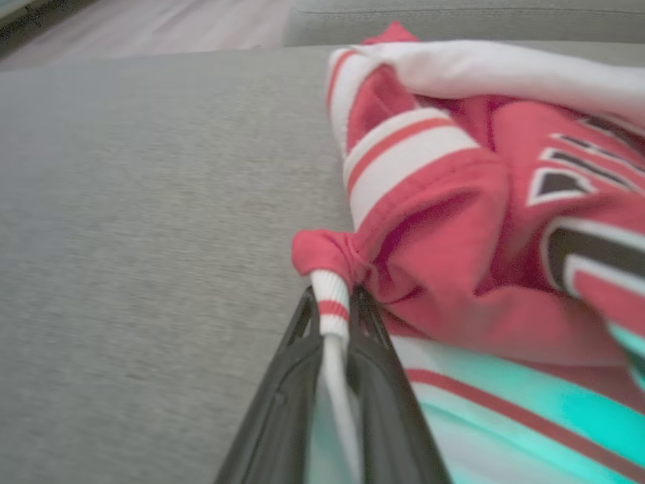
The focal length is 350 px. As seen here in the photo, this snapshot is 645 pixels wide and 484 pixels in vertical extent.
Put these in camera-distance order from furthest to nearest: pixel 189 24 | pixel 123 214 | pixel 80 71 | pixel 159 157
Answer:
pixel 189 24
pixel 80 71
pixel 159 157
pixel 123 214

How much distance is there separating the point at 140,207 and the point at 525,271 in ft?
0.471

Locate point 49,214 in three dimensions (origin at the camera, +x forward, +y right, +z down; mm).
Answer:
(156, -122, -12)

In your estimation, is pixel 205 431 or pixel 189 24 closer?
pixel 205 431

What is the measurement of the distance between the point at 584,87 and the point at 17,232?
0.750 ft

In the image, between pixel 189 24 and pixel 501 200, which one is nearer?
pixel 501 200

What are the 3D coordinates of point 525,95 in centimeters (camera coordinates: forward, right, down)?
(12.4, 7.3, -5.2)

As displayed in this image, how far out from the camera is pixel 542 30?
0.369 m

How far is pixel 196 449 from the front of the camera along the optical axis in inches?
3.35

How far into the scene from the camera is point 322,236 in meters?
0.100

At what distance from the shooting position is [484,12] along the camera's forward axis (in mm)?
382

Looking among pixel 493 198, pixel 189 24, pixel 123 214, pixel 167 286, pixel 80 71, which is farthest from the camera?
pixel 189 24

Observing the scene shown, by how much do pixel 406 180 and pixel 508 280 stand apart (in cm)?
3.6

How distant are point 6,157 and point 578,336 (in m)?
0.281

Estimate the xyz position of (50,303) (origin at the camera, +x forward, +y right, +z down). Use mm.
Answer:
(122, -97, 22)

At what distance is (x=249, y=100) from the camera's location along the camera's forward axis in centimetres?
20.0

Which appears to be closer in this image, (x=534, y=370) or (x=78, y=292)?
(x=534, y=370)

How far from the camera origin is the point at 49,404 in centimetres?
9.9

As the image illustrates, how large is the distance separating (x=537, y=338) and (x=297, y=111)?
152mm

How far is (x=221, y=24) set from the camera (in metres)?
1.463

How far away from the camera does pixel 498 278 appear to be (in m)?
0.084

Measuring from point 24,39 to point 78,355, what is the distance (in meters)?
2.438

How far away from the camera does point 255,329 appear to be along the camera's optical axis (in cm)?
10.3
